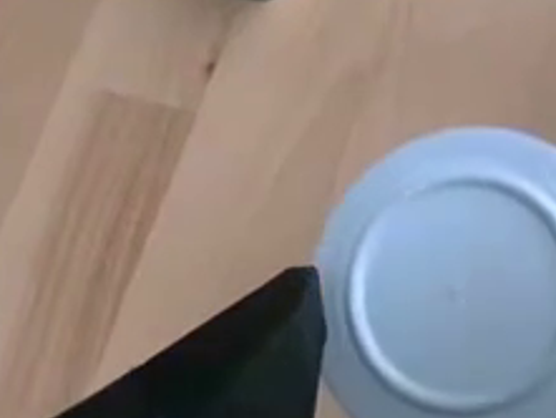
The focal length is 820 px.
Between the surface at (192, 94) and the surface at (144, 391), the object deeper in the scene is the surface at (192, 94).
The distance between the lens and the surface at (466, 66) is 22.8 cm.
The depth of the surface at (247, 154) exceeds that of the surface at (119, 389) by 17.0 cm.
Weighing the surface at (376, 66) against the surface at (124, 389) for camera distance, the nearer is the surface at (124, 389).
